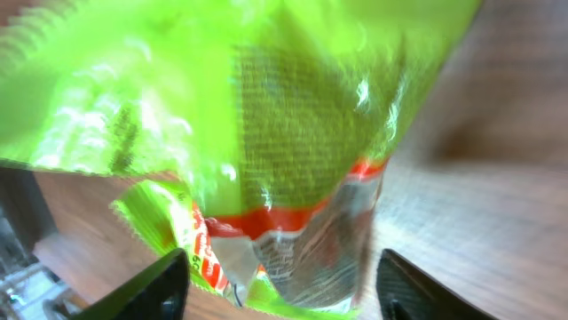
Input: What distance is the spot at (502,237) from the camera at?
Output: 10.3 cm.
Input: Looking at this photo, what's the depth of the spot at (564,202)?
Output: 8.9 cm.
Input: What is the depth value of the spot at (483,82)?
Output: 8.8 cm.
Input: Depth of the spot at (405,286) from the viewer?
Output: 7.3 cm.
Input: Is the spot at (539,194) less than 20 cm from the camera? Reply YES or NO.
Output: YES.
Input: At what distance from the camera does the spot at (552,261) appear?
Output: 9.8 cm.
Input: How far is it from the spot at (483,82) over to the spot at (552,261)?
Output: 6.7 cm.
